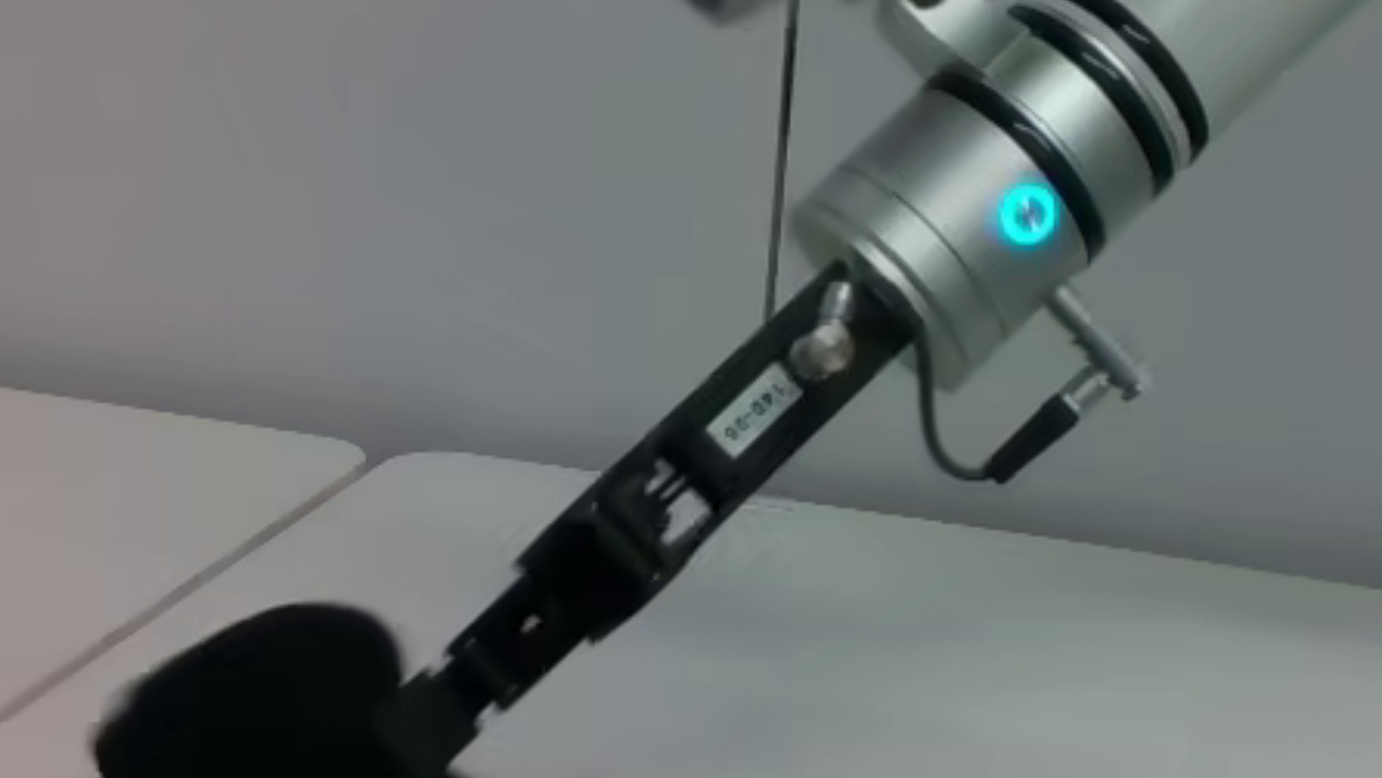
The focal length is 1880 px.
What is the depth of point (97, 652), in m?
0.621
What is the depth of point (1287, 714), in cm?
64.1
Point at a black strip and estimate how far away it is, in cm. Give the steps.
Location: (962, 85)
Opposite edges: (949, 68), (1104, 233)
Size in pixels = √((1104 - 949)² + (233 - 68)²) = 226 px
True size ≈ 5.7 cm
Depth = focal length · true size / size in pixels = 1880 · 5.7 / 226 = 47.4 cm
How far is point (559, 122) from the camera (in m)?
0.822
